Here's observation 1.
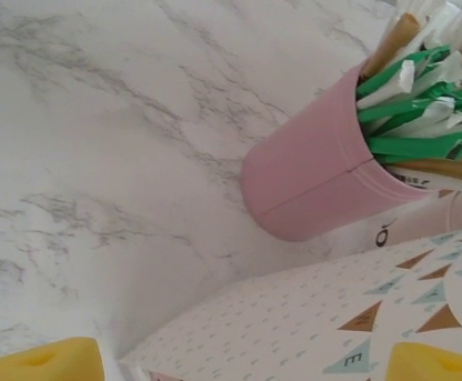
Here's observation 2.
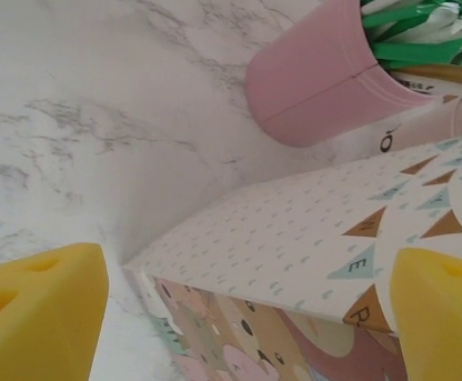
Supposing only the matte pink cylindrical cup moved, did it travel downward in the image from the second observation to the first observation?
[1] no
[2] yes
2
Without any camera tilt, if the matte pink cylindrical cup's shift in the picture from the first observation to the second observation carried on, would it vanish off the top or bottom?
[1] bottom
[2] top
2
